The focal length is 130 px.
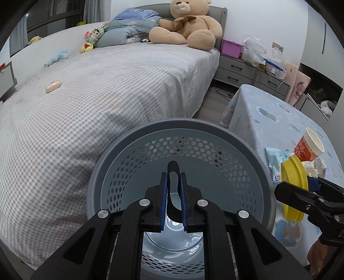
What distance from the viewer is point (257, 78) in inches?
44.13

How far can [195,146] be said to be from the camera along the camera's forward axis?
0.270m

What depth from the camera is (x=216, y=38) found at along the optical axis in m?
0.912

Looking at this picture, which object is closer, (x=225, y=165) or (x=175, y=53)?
(x=225, y=165)

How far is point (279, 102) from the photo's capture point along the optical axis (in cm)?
44.3

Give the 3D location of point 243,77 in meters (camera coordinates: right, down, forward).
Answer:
(0.806, -0.789, 1.203)

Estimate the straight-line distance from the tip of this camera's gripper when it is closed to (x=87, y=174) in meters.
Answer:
0.124

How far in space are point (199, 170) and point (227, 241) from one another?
0.260 m

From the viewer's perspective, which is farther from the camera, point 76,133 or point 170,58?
point 170,58

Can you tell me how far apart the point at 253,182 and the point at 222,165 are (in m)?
0.082

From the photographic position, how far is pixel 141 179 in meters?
0.276

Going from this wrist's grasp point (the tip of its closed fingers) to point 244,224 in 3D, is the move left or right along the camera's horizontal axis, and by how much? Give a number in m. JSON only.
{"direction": "right", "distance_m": 0.039}

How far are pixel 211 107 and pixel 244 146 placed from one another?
1.004m

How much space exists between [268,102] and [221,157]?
0.370 m

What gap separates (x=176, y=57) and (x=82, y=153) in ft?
1.539

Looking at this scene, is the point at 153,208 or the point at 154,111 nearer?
the point at 153,208

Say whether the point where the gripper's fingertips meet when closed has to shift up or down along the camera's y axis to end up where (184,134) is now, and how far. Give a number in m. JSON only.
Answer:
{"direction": "up", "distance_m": 0.059}

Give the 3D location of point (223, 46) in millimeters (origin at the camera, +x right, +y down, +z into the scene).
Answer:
(544, -1091, 1048)

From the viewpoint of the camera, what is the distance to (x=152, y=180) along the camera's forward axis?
0.300 m

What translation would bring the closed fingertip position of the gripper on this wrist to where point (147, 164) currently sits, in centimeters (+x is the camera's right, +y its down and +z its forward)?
(-5.4, 0.2, 14.5)

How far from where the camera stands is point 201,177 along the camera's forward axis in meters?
0.308

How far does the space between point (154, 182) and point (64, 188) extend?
0.210 meters

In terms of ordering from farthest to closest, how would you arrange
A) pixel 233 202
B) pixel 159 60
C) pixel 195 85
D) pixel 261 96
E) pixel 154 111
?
pixel 195 85 → pixel 261 96 → pixel 159 60 → pixel 154 111 → pixel 233 202

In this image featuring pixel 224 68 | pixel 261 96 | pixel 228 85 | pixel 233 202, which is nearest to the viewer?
pixel 233 202

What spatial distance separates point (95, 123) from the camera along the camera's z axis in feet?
0.536

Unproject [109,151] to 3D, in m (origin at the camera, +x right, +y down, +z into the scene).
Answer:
(-0.093, 0.007, 0.178)

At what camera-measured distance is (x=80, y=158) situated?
0.141m
